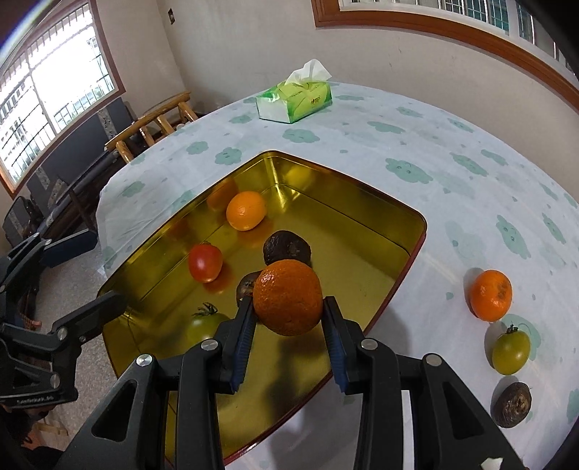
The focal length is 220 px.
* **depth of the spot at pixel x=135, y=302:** 18.3 cm
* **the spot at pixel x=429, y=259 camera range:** 16.8 cm
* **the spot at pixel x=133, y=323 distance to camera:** 17.4 cm
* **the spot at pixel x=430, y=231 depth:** 18.4 cm
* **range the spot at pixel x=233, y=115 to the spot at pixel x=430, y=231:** 48.2 cm
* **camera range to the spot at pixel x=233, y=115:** 45.3 cm
